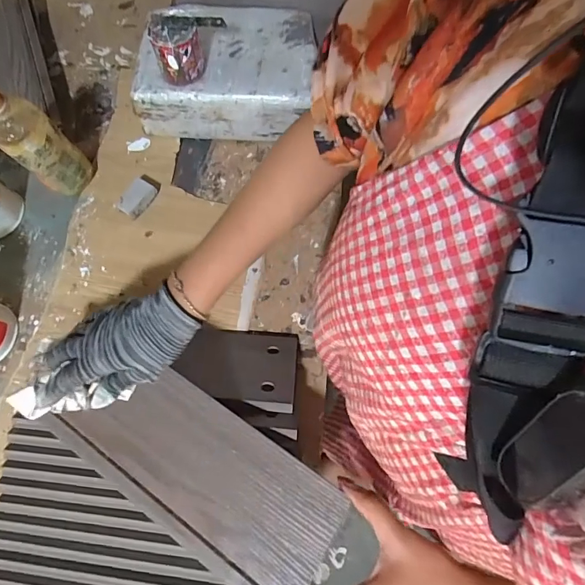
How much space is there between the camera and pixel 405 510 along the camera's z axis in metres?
0.374

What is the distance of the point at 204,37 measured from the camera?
23.38 inches

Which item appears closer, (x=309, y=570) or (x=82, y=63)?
(x=309, y=570)

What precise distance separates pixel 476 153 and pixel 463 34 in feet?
0.196

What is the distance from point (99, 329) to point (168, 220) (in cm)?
26.4

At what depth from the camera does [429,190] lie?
21.1cm

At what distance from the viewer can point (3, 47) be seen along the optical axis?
24.96 inches

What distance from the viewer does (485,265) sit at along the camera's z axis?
0.195 m

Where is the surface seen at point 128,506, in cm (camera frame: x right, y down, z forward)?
(-16.1, 20.5, 41.8)

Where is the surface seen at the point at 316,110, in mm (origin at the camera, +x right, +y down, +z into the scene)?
(22, -171, 372)

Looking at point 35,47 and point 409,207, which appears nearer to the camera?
point 409,207

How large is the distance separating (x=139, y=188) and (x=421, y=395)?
1.738 feet

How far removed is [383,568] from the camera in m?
0.387

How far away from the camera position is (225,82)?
0.577 meters

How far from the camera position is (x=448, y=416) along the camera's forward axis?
0.753ft

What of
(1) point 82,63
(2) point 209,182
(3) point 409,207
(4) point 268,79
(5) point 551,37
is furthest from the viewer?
(1) point 82,63

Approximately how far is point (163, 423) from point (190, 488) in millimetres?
64

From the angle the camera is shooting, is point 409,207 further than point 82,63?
No

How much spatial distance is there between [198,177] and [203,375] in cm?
34.2

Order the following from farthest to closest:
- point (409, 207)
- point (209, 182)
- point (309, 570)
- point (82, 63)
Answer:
point (82, 63), point (209, 182), point (309, 570), point (409, 207)

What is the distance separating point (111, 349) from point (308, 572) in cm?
25.9

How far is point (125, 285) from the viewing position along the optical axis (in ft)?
1.909

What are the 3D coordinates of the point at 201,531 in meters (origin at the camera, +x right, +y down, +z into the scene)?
(-0.084, 0.213, 0.397)
